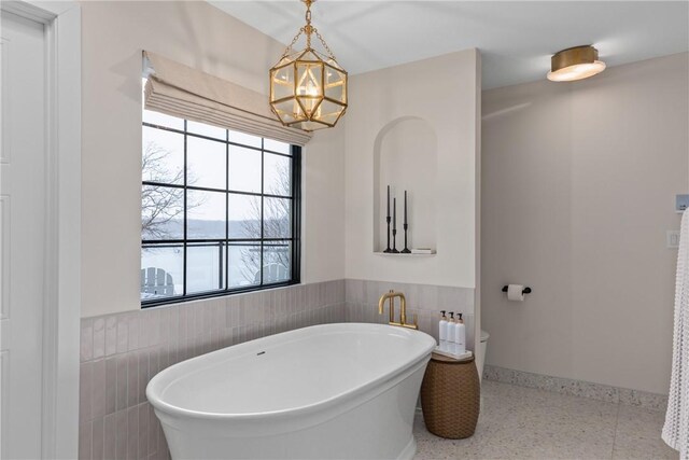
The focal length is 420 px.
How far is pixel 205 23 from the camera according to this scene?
2338 mm

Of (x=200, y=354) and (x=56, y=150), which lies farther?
(x=200, y=354)

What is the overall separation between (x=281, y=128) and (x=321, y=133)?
0.51m

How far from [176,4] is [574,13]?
222 cm

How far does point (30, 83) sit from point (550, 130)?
344 cm

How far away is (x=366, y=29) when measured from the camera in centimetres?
264

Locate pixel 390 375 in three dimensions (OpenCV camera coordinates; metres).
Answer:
(0.22, 0.71, 2.05)

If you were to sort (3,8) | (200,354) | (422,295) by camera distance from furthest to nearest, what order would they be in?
1. (422,295)
2. (200,354)
3. (3,8)

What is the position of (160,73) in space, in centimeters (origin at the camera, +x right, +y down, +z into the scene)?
(-88, -75, 201)

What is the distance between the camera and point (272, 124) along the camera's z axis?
2666 millimetres

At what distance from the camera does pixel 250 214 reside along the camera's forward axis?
276 centimetres

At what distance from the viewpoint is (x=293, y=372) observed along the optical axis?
2.52 meters

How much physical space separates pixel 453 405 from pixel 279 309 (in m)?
1.26

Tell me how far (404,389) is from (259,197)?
59.6 inches

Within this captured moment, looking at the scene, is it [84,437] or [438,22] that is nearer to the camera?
[84,437]

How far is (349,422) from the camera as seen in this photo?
1889mm

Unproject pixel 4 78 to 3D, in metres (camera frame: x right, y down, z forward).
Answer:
(-1.32, -0.59, 1.63)

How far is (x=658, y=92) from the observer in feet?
9.92

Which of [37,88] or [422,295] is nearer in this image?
[37,88]

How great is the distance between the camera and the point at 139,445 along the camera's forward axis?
6.55ft

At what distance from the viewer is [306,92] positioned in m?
1.74

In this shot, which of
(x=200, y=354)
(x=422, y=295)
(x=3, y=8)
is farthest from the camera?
(x=422, y=295)

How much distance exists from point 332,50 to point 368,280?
1737mm
